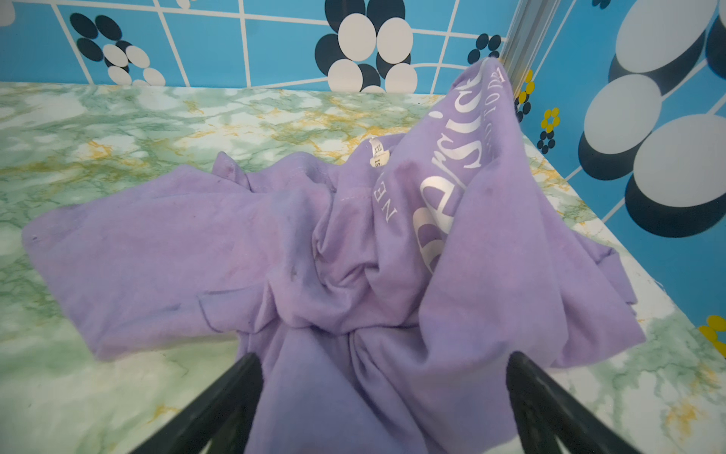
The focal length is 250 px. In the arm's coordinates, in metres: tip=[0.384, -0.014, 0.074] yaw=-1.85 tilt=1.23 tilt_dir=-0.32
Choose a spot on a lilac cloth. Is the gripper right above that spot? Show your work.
Lilac cloth: pixel (293, 256)
Spot straight below the gripper: (369, 390)
Gap right in the image ≈ -0.045 m
Gap up in the image ≈ 0.054 m
Image right, in the arm's axes = (cos(yaw), sin(yaw)) = (cos(-1.85), sin(-1.85)) = (-0.276, -0.961)
Image up, in the arm's axes = (-sin(yaw), cos(yaw)) = (0.961, -0.276)
Move = gap right × image right + gap up × image up = -0.045 × (-0.276, -0.961) + 0.054 × (0.961, -0.276) = (0.064, 0.028) m
Target = tip + move = (0.384, -0.014) + (0.064, 0.028) = (0.448, 0.014) m
Distance to move = √(0.064² + 0.028²) = 0.070 m
Lined up (within 0.02 m)? 0.070 ≥ 0.02, so no
